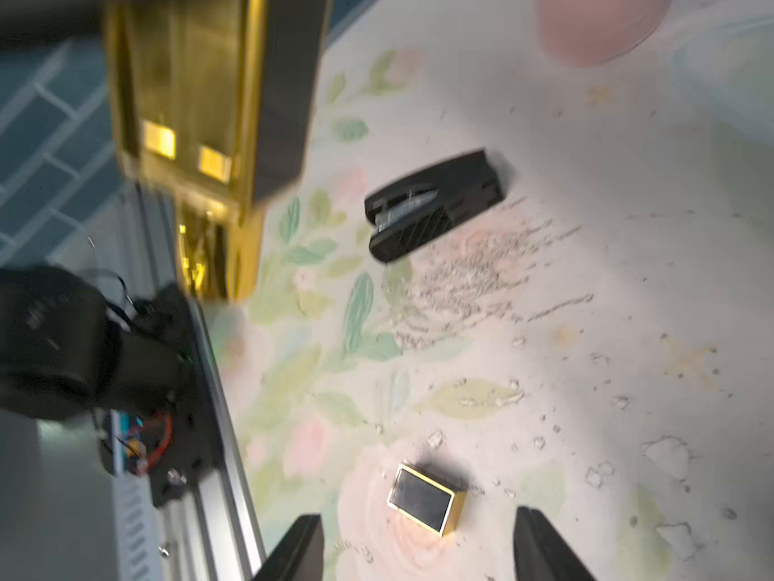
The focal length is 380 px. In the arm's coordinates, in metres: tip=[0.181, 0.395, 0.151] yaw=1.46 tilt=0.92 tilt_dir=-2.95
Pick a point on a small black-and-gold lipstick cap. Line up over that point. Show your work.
Small black-and-gold lipstick cap: pixel (426, 504)
Spot straight below the gripper: (503, 503)
Gap right in the picture ≈ -0.040 m
Gap up in the picture ≈ 0.000 m
Picture right, in the arm's axes = (cos(yaw), sin(yaw)) = (cos(1.46), sin(1.46)) = (0.111, 0.994)
Picture up, in the arm's axes = (-sin(yaw), cos(yaw)) = (-0.994, 0.111)
Move = gap right * picture right + gap up * picture up = -0.040 * (0.111, 0.994) + 0.000 * (-0.994, 0.111) = (-0.004, -0.040) m
New position = tip + move = (0.181, 0.395) + (-0.004, -0.040) = (0.177, 0.355) m
Length of the move = sqrt((-0.004)^2 + (-0.040)^2) = 0.040 m
Already lined up (within 0.02 m)? 0.040 >= 0.02, so no
